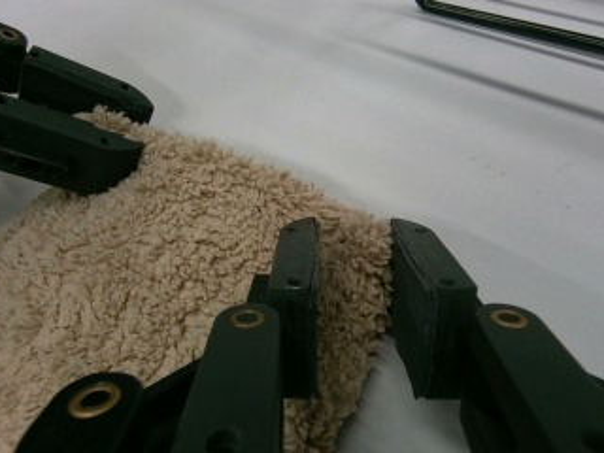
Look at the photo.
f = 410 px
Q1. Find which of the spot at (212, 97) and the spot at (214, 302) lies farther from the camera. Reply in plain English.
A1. Between the spot at (212, 97) and the spot at (214, 302), the one lying at greater depth is the spot at (212, 97).

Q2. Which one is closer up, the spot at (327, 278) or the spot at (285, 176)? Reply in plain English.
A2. Between the spot at (285, 176) and the spot at (327, 278), the nearer to the camera turns out to be the spot at (327, 278).

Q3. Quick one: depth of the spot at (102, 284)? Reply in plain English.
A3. From where the picture was taken, the spot at (102, 284) is about 108 mm away.

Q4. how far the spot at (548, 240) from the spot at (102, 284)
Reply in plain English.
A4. The actual distance between the spot at (548, 240) and the spot at (102, 284) is close to 119 mm.

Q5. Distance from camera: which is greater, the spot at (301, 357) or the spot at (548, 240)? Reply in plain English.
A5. Between the spot at (301, 357) and the spot at (548, 240), the more distant from the lens is the spot at (548, 240).

